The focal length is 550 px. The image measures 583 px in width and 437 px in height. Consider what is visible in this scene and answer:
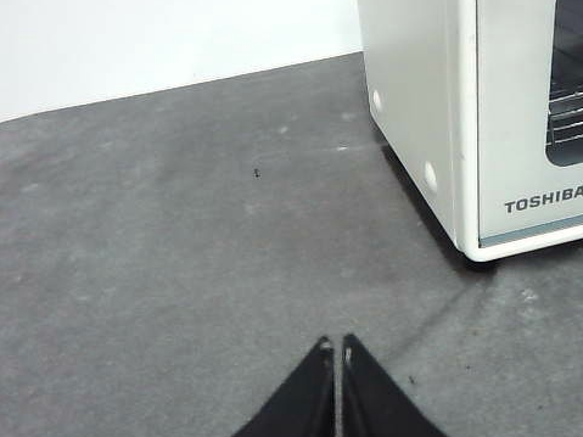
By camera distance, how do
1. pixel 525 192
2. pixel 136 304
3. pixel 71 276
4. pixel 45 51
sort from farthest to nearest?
pixel 45 51, pixel 71 276, pixel 136 304, pixel 525 192

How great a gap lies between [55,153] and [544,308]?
1.607 ft

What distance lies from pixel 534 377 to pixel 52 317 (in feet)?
0.91

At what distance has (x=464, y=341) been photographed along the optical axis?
0.27 m

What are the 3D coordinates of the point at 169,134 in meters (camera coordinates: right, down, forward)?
(-0.122, -0.085, 0.571)

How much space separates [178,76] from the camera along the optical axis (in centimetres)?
68.8

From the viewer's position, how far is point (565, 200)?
26.5cm

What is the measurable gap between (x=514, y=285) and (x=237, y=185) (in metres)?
0.24

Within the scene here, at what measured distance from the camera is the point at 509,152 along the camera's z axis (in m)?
0.25

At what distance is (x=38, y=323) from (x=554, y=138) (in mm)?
307

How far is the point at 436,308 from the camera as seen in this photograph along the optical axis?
0.956ft

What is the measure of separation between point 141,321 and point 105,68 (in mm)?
442

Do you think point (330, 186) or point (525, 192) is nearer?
point (525, 192)

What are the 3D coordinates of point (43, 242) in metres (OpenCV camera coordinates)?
(-0.183, 0.018, 0.430)

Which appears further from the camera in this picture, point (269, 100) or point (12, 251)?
point (269, 100)

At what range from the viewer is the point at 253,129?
1.778ft

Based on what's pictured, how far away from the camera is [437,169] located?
11.24 inches

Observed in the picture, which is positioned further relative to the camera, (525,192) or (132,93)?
(132,93)

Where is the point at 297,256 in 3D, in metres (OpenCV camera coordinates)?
(0.004, 0.024, 0.356)

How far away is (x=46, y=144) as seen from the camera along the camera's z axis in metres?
0.61

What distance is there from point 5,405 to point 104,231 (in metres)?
0.16

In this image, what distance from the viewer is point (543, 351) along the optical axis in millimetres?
254

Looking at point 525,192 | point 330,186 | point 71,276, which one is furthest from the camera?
point 330,186
